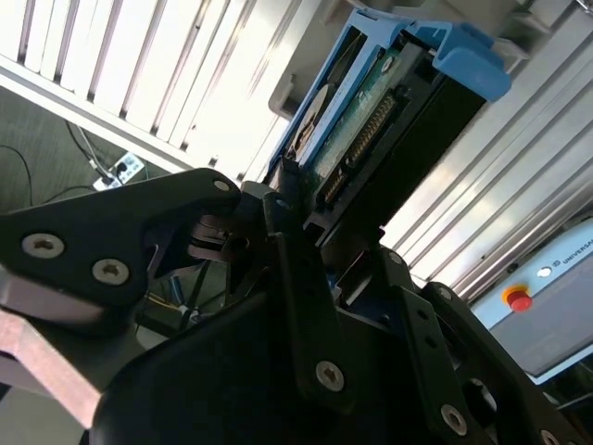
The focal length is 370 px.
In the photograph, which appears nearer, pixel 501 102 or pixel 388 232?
pixel 501 102

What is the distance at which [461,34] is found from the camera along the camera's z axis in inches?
3.83

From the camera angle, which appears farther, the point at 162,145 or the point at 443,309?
the point at 162,145

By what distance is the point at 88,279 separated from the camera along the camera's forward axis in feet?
0.212

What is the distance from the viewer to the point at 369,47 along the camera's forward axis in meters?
0.144

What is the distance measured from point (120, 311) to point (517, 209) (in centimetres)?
53.7

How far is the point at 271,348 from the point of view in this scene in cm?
7.3

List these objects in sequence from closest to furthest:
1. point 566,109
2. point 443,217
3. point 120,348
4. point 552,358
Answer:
point 120,348, point 566,109, point 443,217, point 552,358

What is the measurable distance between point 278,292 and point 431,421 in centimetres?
3.9

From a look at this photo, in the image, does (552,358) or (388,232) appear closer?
(388,232)

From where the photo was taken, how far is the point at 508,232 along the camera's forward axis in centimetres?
50.7

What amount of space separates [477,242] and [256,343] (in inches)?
20.46

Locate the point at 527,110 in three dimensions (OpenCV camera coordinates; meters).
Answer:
(0.269, -0.127, 0.420)

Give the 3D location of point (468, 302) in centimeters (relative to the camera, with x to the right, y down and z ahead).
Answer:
(27.3, 12.9, 57.5)

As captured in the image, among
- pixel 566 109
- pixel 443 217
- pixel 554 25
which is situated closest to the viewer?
pixel 554 25

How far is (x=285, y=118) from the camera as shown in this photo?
16.88 inches

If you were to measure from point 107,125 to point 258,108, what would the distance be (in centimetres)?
19.0

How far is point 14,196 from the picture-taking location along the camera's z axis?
147.2 centimetres

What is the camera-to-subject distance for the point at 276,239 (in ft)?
0.314

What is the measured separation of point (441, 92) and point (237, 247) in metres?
0.075

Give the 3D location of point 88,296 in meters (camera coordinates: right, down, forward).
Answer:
(-0.035, 0.013, 0.062)

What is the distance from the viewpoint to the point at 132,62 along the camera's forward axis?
0.411 meters

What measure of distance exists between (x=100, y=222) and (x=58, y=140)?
1565 millimetres
